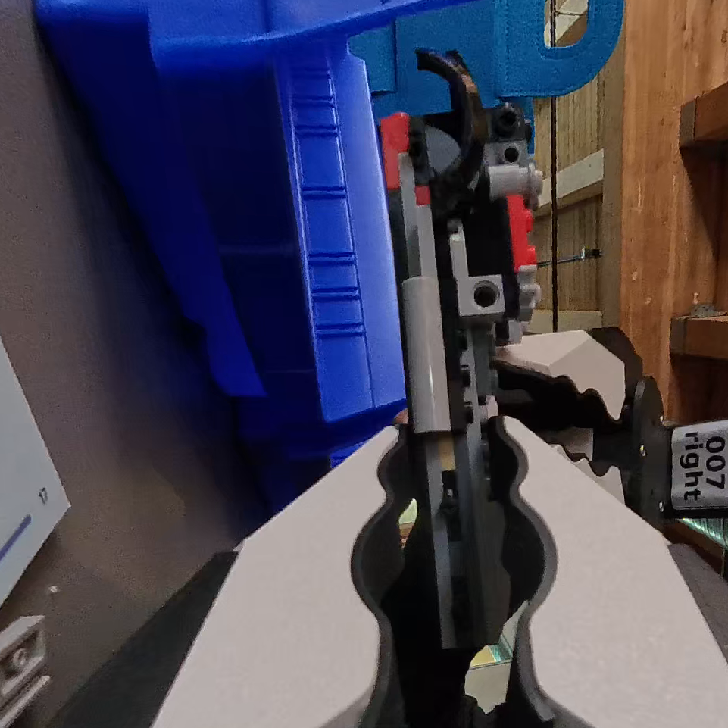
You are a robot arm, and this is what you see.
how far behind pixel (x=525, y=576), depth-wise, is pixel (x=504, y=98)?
18.1 in.

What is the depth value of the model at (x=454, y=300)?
5.4 in.

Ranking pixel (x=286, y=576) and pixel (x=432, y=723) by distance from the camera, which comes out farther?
Pixel (x=432, y=723).

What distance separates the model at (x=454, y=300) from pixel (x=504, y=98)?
18.6 in.

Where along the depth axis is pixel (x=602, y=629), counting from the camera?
2.8 in.

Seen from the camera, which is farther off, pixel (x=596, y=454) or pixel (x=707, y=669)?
Pixel (x=596, y=454).

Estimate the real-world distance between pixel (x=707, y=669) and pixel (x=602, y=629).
0.5 in.

